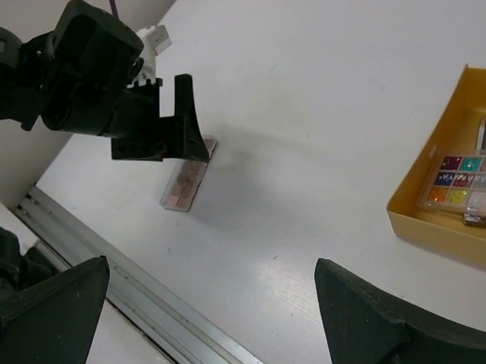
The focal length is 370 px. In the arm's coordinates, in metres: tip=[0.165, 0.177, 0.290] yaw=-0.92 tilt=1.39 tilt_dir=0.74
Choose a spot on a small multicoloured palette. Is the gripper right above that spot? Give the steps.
Small multicoloured palette: at (466, 183)
Going straight down, the gripper lands at: (342, 356)
Error right in the image ≈ 0.150 m
Error up in the image ≈ 0.155 m
Image right, in the arm's axes = (cos(yaw), sin(yaw)) = (cos(-0.92), sin(-0.92)) = (0.606, -0.796)
Image up, in the arm's axes = (-sin(yaw), cos(yaw)) = (0.796, 0.606)
Move = error right × image right + error up × image up = 0.150 × (0.606, -0.796) + 0.155 × (0.796, 0.606) = (0.214, -0.025) m
Goal = tip + move = (0.165, 0.177) + (0.214, -0.025) = (0.379, 0.152) m
Distance to move = √(0.214² + (-0.025)²) = 0.215 m
Lined up (within 0.02 m)? 0.215 ≥ 0.02, so no
